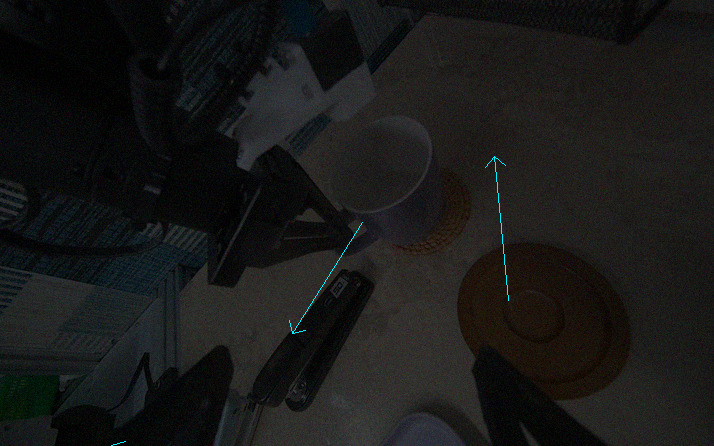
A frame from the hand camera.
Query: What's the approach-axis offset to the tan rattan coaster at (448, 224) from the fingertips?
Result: approx. 17.6 cm
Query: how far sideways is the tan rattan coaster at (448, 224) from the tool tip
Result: right by 10.5 cm
